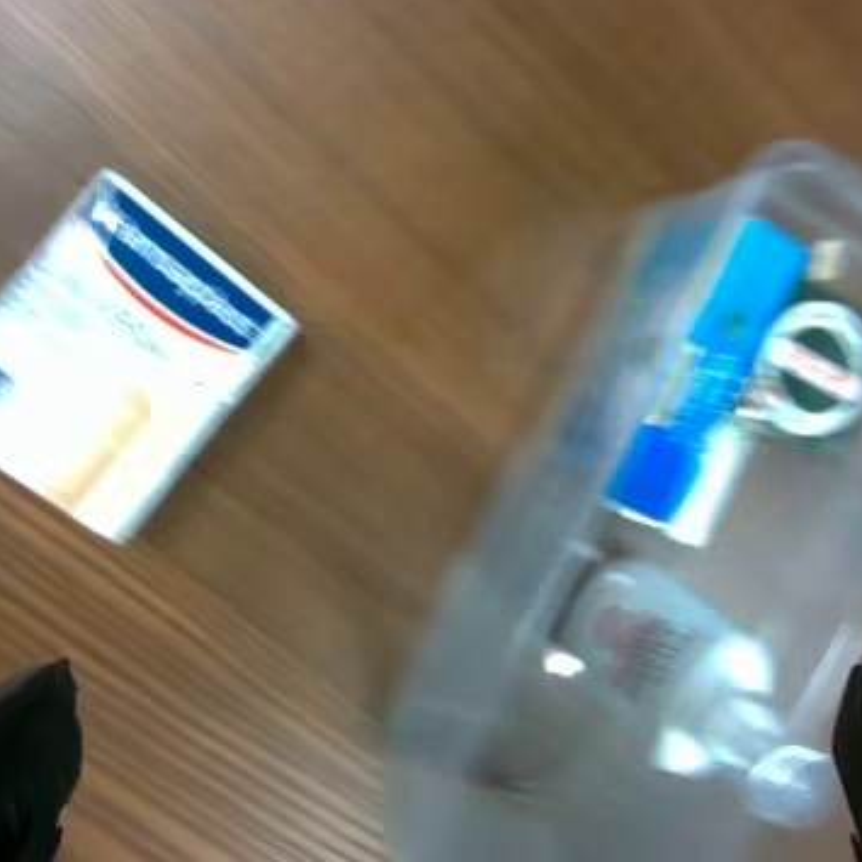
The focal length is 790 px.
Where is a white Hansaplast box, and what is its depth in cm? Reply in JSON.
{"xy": [91, 380], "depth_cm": 27.8}
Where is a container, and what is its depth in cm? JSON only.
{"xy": [681, 569], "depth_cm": 39.6}
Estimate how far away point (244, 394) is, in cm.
32.9
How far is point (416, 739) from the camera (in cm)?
38.1
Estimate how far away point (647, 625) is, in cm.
39.9
